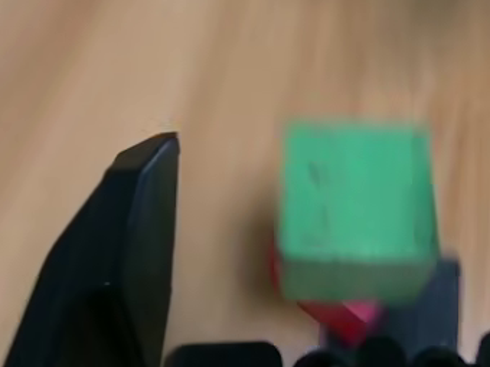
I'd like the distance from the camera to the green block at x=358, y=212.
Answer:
About 0.159 m
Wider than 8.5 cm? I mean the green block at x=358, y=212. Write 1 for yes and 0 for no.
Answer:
0
